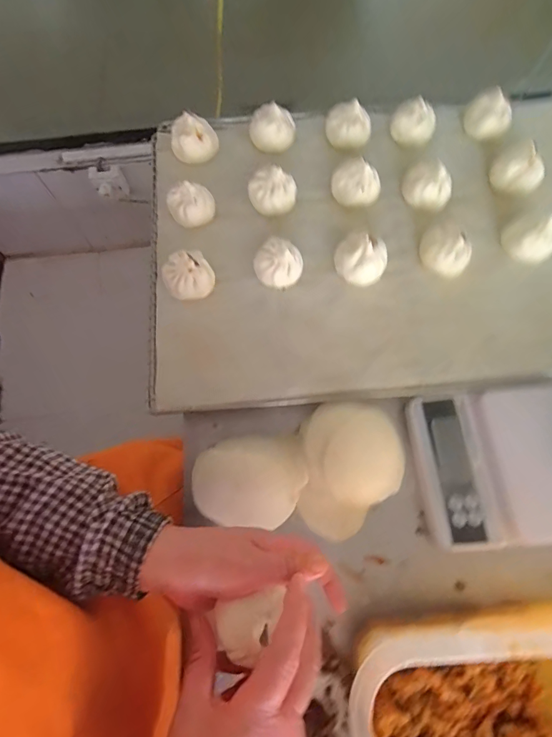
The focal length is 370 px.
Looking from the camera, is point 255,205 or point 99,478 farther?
point 255,205

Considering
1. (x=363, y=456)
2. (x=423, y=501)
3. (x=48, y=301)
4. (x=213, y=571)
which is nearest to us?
(x=213, y=571)

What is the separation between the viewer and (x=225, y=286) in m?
0.433

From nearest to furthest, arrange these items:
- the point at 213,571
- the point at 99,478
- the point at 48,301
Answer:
the point at 213,571, the point at 99,478, the point at 48,301

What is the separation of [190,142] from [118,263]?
101.7 centimetres

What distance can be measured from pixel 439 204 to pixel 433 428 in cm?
26.7

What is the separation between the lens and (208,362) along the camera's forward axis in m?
0.410

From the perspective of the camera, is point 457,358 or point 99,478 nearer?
point 99,478

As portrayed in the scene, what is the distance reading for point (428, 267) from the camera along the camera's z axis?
421 mm

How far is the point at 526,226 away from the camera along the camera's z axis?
412 millimetres

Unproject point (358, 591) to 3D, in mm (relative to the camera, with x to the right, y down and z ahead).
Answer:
(82, 222, 381)

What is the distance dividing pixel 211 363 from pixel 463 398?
27.6cm

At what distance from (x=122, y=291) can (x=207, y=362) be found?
3.639 feet

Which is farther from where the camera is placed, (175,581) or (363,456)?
(363,456)

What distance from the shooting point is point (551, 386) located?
0.393 metres

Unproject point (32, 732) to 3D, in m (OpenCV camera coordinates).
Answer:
(-0.119, 0.177, 0.186)

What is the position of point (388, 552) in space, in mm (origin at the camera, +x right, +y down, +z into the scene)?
(116, 189, 391)

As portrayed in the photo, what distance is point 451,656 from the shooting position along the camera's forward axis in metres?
0.257

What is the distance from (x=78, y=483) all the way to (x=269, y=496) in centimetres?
17.9

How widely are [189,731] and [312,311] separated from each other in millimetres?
346

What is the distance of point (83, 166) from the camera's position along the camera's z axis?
1.031 metres

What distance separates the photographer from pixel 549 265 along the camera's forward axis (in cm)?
43.6

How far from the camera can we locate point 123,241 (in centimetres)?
129.3
